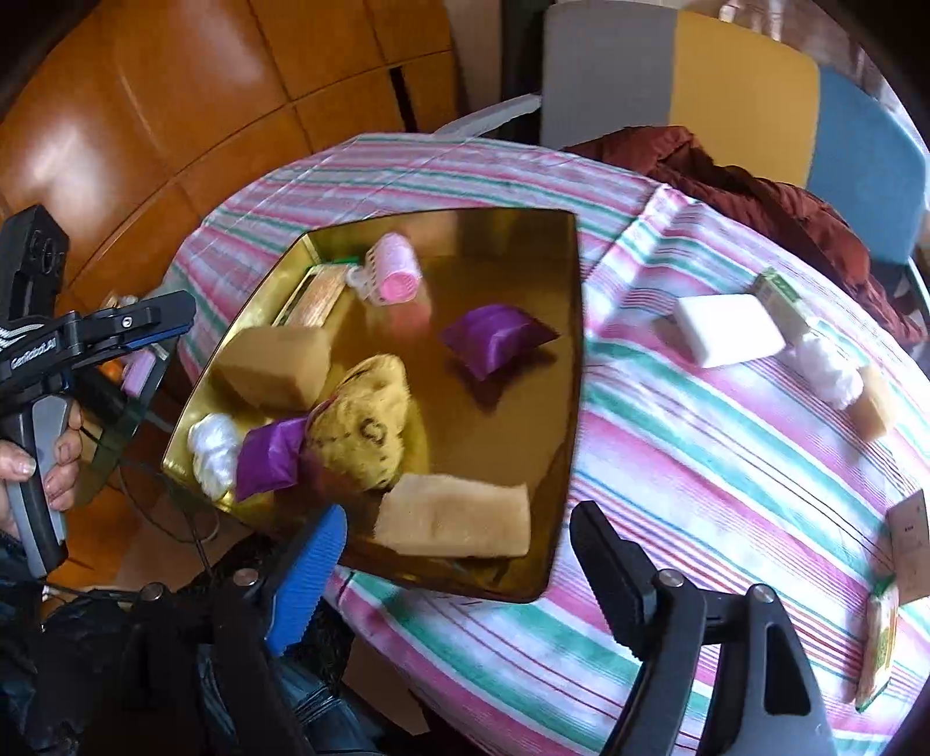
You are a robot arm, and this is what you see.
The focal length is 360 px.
[request] Which side of the white soap bar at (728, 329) do I nudge, left or right, so it ends up farther from the middle of the image?
[reply] left
[request] If you tore the picture into two strips with a vertical tear separating the white soap bar from the purple packet at (489, 337), which strip would the purple packet at (489, 337) be on, the right or left strip?
[reply] left
